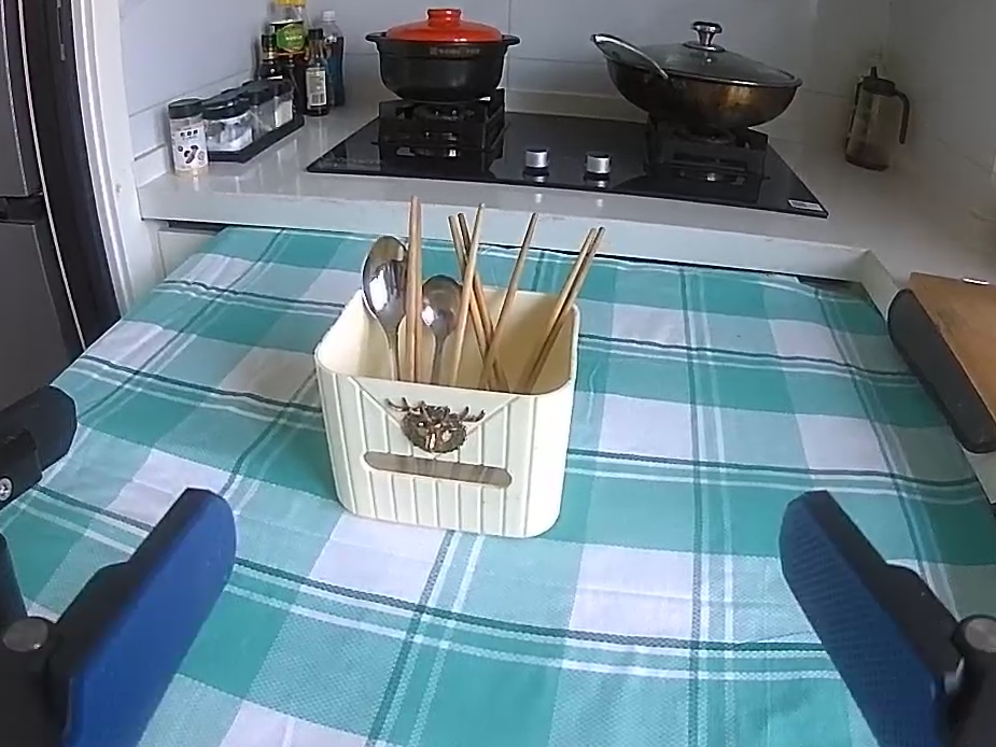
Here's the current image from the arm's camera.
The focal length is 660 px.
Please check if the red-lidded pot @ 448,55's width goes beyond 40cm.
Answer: no
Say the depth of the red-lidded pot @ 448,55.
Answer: Its depth is about 0.97m.
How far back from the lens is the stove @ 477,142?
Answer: 1.02m or so.
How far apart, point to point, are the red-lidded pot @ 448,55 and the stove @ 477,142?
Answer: I'd say 0.15m.
